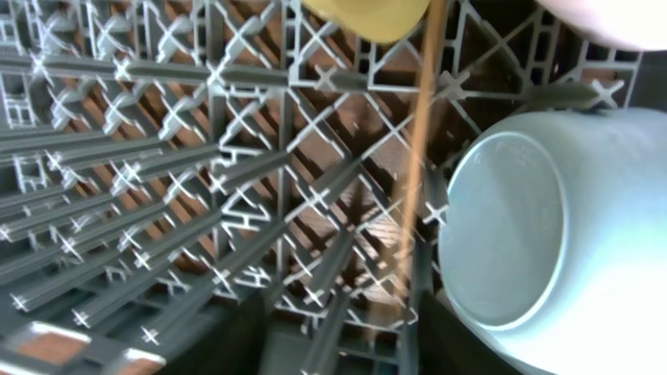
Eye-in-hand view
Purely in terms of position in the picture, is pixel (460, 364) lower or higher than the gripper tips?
lower

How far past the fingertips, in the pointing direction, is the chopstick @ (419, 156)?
132 mm

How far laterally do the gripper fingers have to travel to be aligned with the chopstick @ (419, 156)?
53 mm to the right

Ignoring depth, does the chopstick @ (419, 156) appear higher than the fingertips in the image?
yes

